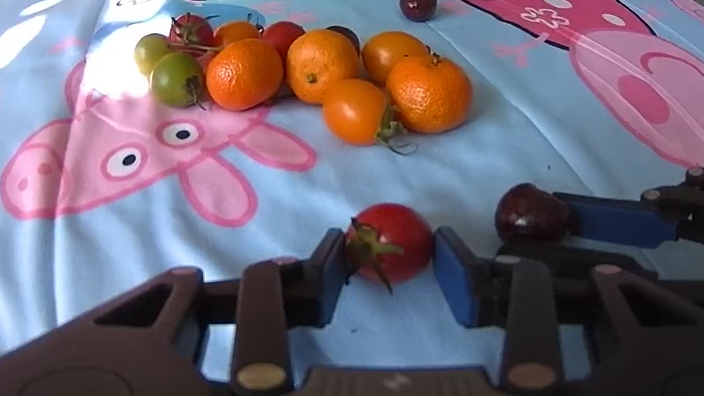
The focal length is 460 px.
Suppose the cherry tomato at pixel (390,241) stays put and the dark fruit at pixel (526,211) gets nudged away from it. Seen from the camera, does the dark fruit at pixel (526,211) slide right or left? right
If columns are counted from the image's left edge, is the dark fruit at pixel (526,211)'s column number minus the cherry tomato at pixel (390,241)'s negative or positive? positive
